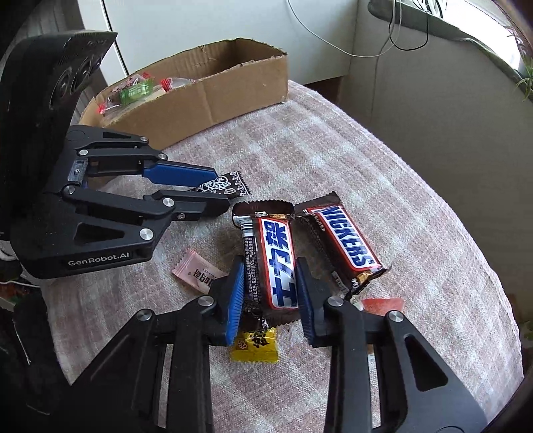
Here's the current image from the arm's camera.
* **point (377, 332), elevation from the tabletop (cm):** 5.4
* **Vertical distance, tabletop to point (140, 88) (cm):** 5.9
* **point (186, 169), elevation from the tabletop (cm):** 2.8
